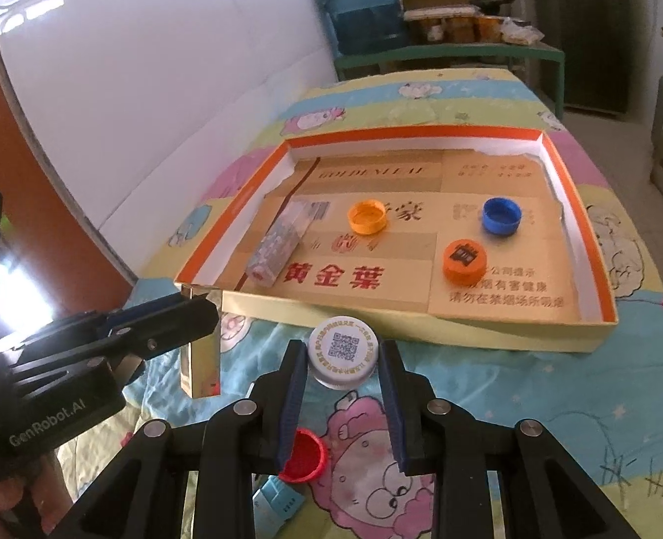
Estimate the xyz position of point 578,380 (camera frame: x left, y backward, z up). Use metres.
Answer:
(-0.135, -0.119, -0.062)

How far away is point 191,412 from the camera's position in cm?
17.5

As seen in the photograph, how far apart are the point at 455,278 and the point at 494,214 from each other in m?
0.070

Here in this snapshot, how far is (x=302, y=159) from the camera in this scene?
36.0 centimetres

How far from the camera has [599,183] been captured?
0.676 feet

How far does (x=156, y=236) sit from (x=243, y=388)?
24.7 centimetres

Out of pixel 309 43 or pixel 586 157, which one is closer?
pixel 586 157

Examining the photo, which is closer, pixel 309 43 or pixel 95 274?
pixel 95 274

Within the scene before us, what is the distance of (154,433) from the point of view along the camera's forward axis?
0.063m

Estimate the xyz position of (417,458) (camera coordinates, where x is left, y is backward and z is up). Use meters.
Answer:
(-0.021, -0.063, -0.047)

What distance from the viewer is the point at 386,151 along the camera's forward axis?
317 millimetres

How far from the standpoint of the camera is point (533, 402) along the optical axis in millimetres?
123

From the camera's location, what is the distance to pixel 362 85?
1.851 feet

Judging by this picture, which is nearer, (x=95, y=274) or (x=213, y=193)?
(x=95, y=274)

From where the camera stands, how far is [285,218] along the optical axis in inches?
9.82

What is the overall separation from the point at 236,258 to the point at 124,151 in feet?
0.652

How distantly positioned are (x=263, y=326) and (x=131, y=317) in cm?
9.7

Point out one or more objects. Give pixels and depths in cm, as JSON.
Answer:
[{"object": "light blue pack", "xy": [276, 508], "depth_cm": 11.7}, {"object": "red cap", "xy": [304, 458], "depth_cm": 13.7}, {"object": "QR code", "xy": [343, 352], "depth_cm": 11.8}]
